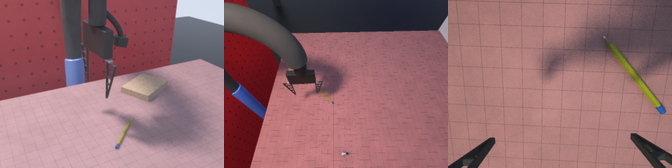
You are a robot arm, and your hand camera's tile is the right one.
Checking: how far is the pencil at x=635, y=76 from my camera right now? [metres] Estimated at 0.186 m.
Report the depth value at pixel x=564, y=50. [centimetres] Roughly 19.1 cm.
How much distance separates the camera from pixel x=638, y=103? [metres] 0.201 m from the camera.
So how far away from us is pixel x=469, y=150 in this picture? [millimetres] Maybe 225 mm.
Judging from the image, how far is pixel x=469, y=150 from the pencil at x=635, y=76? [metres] 0.250 m
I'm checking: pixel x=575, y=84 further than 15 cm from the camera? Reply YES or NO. YES
